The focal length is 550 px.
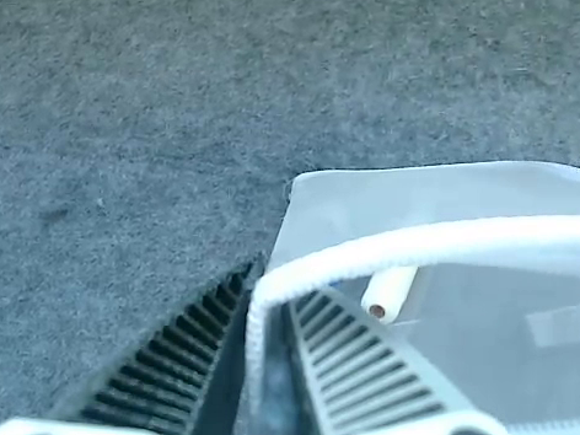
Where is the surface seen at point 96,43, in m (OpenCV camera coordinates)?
(-0.115, -0.103, 0.324)

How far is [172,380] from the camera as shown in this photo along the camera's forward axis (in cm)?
9.3

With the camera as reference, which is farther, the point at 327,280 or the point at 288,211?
the point at 288,211

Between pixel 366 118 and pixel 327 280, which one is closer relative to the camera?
pixel 327 280

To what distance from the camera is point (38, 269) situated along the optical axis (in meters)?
0.28

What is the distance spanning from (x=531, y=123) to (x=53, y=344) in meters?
0.27

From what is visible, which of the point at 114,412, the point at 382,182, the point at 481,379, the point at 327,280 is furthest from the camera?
the point at 382,182

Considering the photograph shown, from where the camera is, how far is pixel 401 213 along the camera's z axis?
24.9cm

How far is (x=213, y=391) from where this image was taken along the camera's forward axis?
9.5 cm

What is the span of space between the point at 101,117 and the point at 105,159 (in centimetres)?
2.6

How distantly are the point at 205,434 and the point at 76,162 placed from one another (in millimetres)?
242

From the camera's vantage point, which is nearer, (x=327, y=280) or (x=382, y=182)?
(x=327, y=280)

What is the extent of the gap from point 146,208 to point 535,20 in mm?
237

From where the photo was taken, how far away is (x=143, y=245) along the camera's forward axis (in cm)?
28.5

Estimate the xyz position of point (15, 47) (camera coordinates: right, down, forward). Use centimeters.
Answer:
(-16.6, -10.3, 32.8)

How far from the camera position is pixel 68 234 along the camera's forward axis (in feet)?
0.95

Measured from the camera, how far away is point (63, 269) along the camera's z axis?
284 mm

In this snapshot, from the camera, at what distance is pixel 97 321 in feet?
0.90

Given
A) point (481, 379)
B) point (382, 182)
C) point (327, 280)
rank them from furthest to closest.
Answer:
point (382, 182), point (481, 379), point (327, 280)

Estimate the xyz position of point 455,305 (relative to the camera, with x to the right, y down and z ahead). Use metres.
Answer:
(0.069, 0.036, 0.235)

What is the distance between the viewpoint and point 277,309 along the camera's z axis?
4.48 inches

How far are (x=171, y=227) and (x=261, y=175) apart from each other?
54 mm

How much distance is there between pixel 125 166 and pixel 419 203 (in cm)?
15.6
